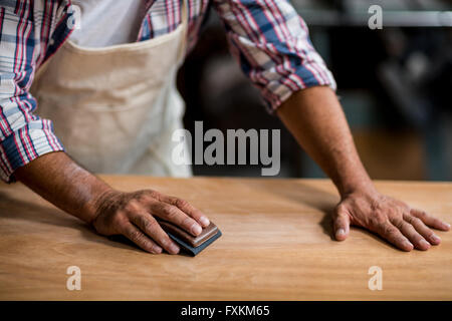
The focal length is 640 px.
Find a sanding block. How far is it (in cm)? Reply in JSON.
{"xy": [190, 239], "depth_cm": 91.1}
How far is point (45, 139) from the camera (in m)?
0.96
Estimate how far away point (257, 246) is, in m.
0.94
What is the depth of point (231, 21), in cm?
112.6
